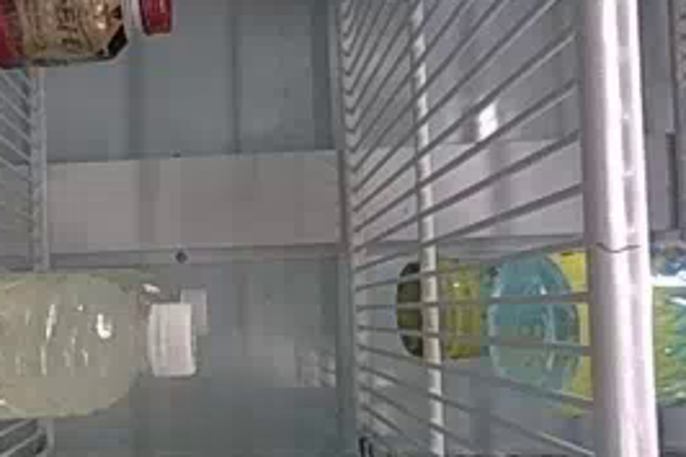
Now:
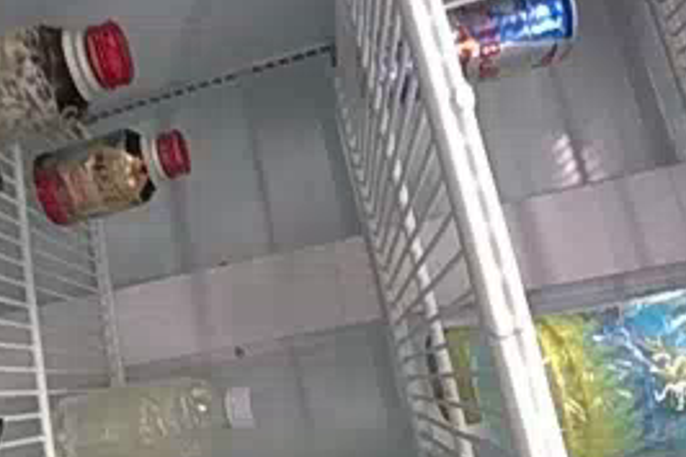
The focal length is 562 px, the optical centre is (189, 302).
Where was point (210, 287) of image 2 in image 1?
[160, 179]
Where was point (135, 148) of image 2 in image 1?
out of view
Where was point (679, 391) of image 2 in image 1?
out of view
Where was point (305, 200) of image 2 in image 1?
[279, 100]
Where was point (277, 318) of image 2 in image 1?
[230, 225]
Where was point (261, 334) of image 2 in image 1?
[210, 240]
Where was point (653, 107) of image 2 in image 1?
hidden
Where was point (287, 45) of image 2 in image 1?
out of view
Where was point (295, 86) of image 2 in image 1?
out of view
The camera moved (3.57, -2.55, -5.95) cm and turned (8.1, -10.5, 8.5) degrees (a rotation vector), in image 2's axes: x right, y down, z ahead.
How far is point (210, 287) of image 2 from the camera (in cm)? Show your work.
Same point in image 1: (160, 179)
Lens distortion: small
Without the rotation = (160, 179) rotated by (-8.1, 10.5, -8.5) degrees = (251, 258)
Shift in x = 251 - 210 = 41 px
Pixels from centre = 251 - 189 = 62 px
Depth = (focal length · move right - pixels from centre · move ahead) / shift = (562 · 3.57 - 62 · (-5.95)) / 41 = (2006.34 - (-368.9)) / 41 = 2375.24 / 41 = 57.9 cm
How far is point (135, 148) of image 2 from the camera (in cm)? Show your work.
Same point in image 1: out of view, so can't triangulate
Depth ≈ 45.2 cm
